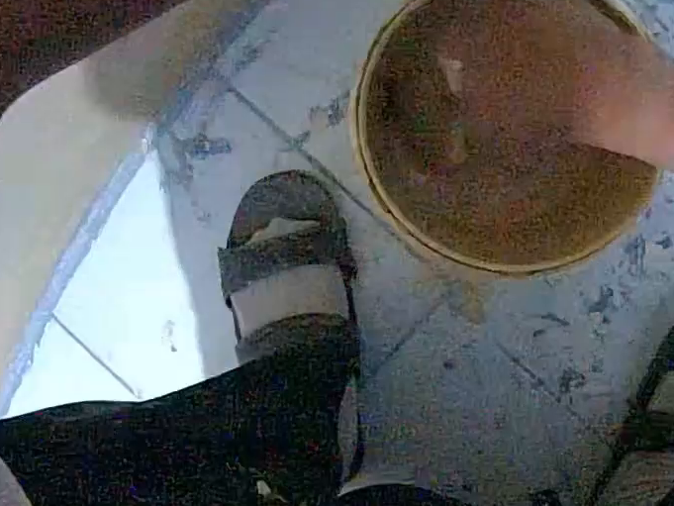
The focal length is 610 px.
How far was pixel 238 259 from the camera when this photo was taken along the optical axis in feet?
1.769

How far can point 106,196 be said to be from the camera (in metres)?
0.568

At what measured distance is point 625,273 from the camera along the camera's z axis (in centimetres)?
49.9

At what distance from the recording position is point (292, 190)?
524mm

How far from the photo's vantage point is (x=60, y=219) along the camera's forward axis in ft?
1.906

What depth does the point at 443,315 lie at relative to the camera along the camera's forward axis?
53.3cm

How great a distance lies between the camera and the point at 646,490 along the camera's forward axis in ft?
1.439

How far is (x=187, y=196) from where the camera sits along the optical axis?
550 millimetres

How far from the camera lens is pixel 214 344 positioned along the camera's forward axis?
0.562m
